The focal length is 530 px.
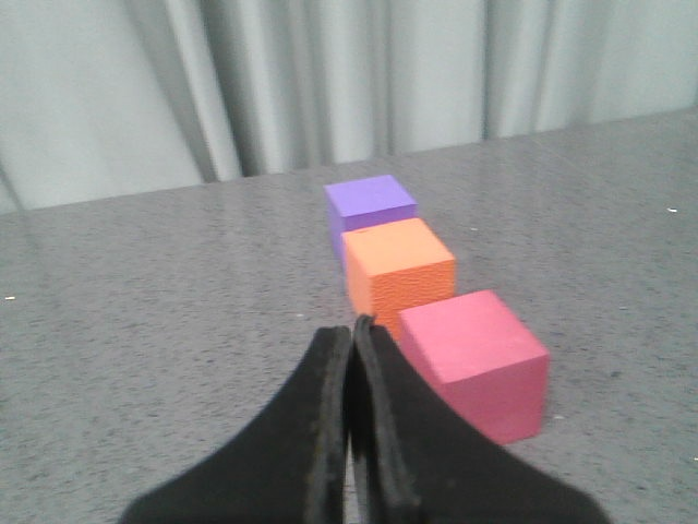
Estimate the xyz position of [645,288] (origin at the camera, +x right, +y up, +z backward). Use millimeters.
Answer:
(219, -38, -401)

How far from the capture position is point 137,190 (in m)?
0.616

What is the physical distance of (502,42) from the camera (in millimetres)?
640

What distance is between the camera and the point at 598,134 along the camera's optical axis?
666 millimetres

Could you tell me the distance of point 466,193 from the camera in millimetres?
557

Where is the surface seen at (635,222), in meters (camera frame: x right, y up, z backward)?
(0.256, 0.014, -0.483)

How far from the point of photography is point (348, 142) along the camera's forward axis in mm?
649

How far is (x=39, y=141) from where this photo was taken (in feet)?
1.884

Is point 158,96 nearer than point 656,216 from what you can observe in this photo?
No

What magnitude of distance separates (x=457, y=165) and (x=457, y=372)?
1.292 feet

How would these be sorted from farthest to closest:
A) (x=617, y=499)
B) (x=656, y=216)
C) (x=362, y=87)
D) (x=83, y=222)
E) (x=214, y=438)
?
1. (x=362, y=87)
2. (x=83, y=222)
3. (x=656, y=216)
4. (x=214, y=438)
5. (x=617, y=499)

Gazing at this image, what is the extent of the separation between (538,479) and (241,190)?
565 millimetres

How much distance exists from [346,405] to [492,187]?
1.620ft

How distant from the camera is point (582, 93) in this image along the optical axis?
2.279 feet

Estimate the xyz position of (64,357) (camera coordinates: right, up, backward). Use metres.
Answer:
(-0.203, -0.085, -0.384)

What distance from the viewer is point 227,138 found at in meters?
0.620

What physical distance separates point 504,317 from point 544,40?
46.4cm

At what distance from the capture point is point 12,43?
1.721ft

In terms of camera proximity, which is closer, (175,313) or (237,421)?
(237,421)

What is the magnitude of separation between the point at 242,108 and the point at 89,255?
0.792 ft

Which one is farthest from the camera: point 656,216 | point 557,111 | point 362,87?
point 557,111

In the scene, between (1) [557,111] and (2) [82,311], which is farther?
(1) [557,111]

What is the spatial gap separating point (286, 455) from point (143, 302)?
0.398 metres
